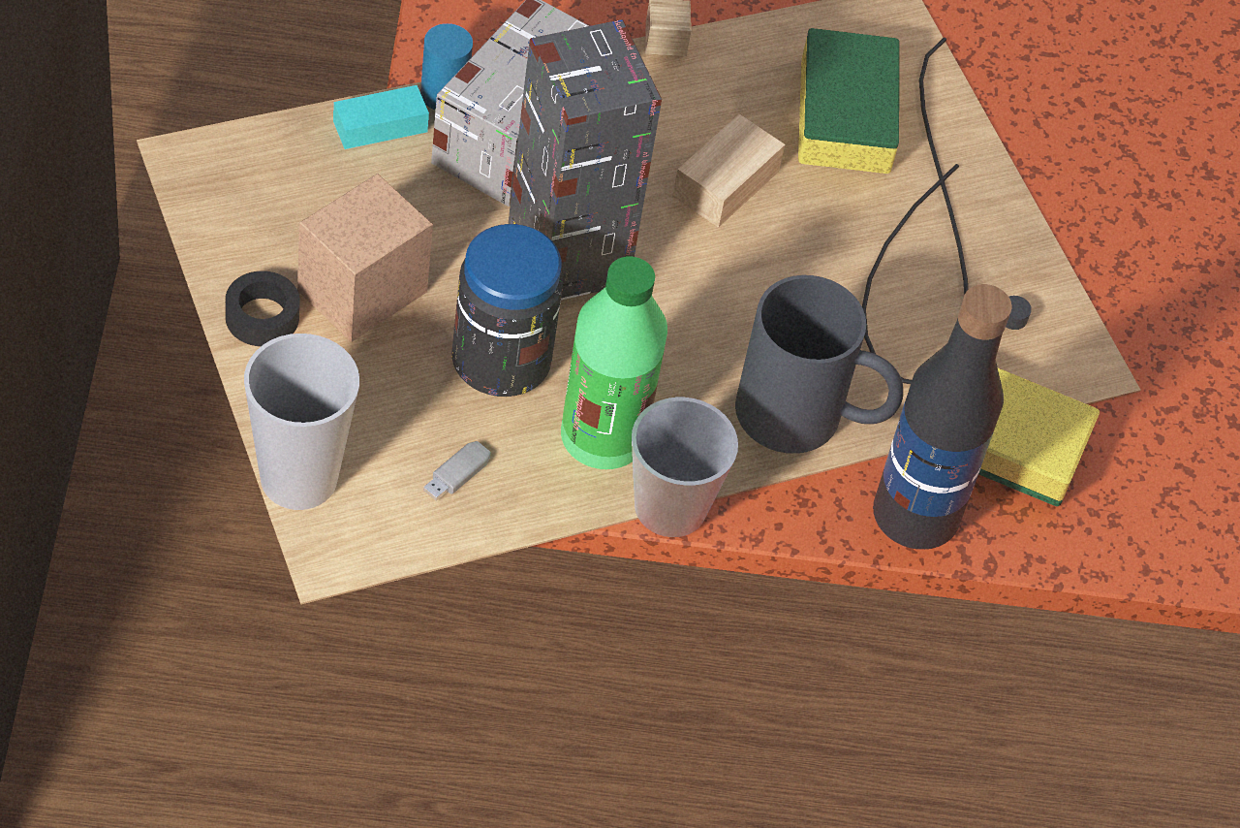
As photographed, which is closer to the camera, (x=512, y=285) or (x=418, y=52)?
(x=512, y=285)

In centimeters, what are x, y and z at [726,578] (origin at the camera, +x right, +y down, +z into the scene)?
(10.1, 15.7, 279.6)

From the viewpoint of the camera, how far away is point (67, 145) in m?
2.52

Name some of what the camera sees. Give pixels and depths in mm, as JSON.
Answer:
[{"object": "cup", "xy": [679, 463], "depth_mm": 1957}]

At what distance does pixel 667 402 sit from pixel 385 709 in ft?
2.78

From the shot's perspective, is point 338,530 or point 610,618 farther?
point 610,618

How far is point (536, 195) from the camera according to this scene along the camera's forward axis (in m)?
1.99

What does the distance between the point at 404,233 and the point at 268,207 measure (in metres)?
0.14

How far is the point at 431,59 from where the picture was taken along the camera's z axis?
2098mm

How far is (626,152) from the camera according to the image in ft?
6.35

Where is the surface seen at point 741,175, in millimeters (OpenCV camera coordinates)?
(87, -170, 2092)

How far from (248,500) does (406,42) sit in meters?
0.74

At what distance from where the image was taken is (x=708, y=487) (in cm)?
188.6

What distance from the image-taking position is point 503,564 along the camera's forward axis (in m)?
2.78

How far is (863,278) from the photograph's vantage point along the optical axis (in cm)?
208.9

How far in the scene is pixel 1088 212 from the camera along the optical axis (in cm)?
215.0

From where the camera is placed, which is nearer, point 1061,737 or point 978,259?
point 978,259
